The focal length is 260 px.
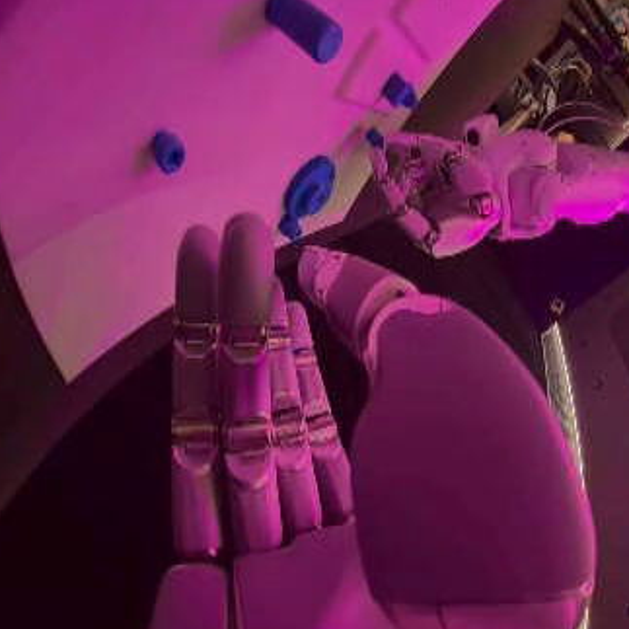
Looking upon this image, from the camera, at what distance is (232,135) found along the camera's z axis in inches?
6.06

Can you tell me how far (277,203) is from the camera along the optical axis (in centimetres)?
25.1

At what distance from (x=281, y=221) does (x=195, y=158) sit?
137 millimetres

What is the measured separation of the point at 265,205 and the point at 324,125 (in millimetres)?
76

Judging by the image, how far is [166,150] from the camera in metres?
0.103

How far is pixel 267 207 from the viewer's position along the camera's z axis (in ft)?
0.797

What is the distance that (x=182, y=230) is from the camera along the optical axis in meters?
0.177

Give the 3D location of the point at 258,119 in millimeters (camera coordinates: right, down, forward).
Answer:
(-40, -103, 160)

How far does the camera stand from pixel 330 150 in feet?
0.813

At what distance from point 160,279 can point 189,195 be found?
59 millimetres

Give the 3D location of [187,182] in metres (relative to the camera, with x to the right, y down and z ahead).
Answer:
(-0.080, -0.067, 0.152)

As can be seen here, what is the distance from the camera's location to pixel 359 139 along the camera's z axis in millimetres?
265

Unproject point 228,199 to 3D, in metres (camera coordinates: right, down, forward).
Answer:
(-0.066, -0.071, 0.195)

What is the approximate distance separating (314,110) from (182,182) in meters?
0.108

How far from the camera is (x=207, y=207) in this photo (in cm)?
18.2

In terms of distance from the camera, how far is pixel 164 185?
5.48 inches
